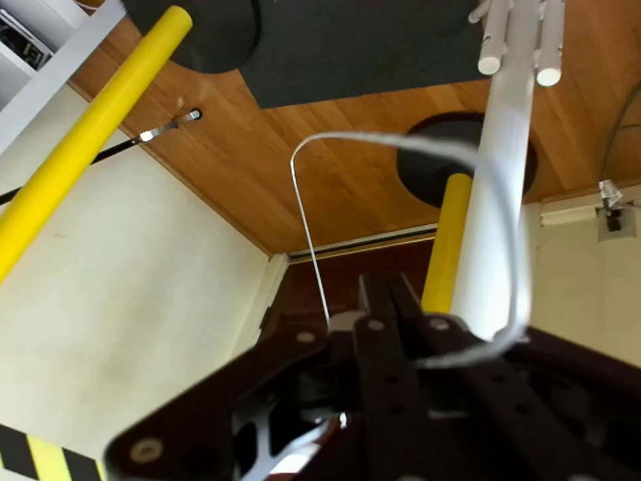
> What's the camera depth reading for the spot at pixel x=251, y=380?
About 102 mm
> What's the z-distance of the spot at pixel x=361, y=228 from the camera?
About 1743 mm
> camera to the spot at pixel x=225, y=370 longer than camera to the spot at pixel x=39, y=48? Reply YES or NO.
NO
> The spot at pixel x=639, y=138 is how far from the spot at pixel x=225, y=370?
About 1275 mm
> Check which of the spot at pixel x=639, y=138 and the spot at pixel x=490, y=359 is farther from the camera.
The spot at pixel x=639, y=138
